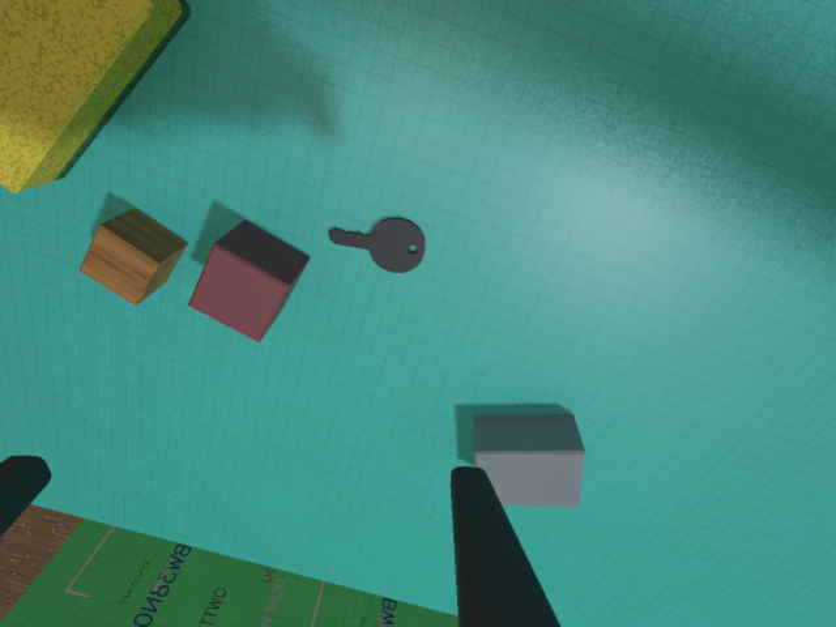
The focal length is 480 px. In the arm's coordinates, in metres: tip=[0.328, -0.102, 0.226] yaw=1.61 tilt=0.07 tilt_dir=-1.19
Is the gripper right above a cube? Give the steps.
Cube: pixel (247, 280)
Going straight down, the gripper lands at: (373, 225)
Error right in the image ≈ -0.047 m
Error up in the image ≈ -0.014 m
Image right, in the arm's axes = (cos(yaw), sin(yaw)) = (cos(1.61), sin(1.61)) = (-0.039, 0.999)
Image up, in the arm's axes = (-sin(yaw), cos(yaw)) = (-0.999, -0.039)
Move = error right × image right + error up × image up = -0.047 × (-0.039, 0.999) + (-0.014) × (-0.999, -0.039) = (0.016, -0.046) m
New position = tip + move = (0.328, -0.102) + (0.016, -0.046) = (0.344, -0.148) m
Distance to move = √(0.016² + (-0.046)²) = 0.049 m
Lined up (within 0.02 m)? 0.049 ≥ 0.02, so no
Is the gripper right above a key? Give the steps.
Key: pixel (387, 243)
Going straight down, the gripper lands at: (373, 225)
Error right in the image ≈ 0.007 m
Error up in the image ≈ -0.007 m
Image right, in the arm's axes = (cos(yaw), sin(yaw)) = (cos(1.61), sin(1.61)) = (-0.039, 0.999)
Image up, in the arm's axes = (-sin(yaw), cos(yaw)) = (-0.999, -0.039)
Move = error right × image right + error up × image up = 0.007 × (-0.039, 0.999) + (-0.007) × (-0.999, -0.039) = (0.007, 0.007) m
New position = tip + move = (0.328, -0.102) + (0.007, 0.007) = (0.335, -0.095) m
Distance to move = √(0.007² + 0.007²) = 0.010 m
Lined up (within 0.02 m)? 0.010 < 0.02, so yes
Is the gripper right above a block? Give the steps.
Block: pixel (530, 457)
Going straight down, the gripper lands at: (373, 225)
Error right in the image ≈ 0.080 m
Error up in the image ≈ -0.104 m
Image right, in the arm's axes = (cos(yaw), sin(yaw)) = (cos(1.61), sin(1.61)) = (-0.039, 0.999)
Image up, in the arm's axes = (-sin(yaw), cos(yaw)) = (-0.999, -0.039)
Move = error right × image right + error up × image up = 0.080 × (-0.039, 0.999) + (-0.104) × (-0.999, -0.039) = (0.101, 0.084) m
New position = tip + move = (0.328, -0.102) + (0.101, 0.084) = (0.429, -0.018) m
Distance to move = √(0.101² + 0.084²) = 0.131 m
Lined up (within 0.02 m)? 0.131 ≥ 0.02, so no
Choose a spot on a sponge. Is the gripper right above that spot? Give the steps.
Sponge: pixel (71, 76)
Going straight down, the gripper lands at: (373, 225)
Error right in the image ≈ -0.100 m
Error up in the image ≈ 0.058 m
Image right, in the arm's axes = (cos(yaw), sin(yaw)) = (cos(1.61), sin(1.61)) = (-0.039, 0.999)
Image up, in the arm's axes = (-sin(yaw), cos(yaw)) = (-0.999, -0.039)
Move = error right × image right + error up × image up = -0.100 × (-0.039, 0.999) + 0.058 × (-0.999, -0.039) = (-0.054, -0.102) m
New position = tip + move = (0.328, -0.102) + (-0.054, -0.102) = (0.274, -0.204) m
Distance to move = √((-0.054)² + (-0.102)²) = 0.115 m
Lined up (within 0.02 m)? 0.115 ≥ 0.02, so no
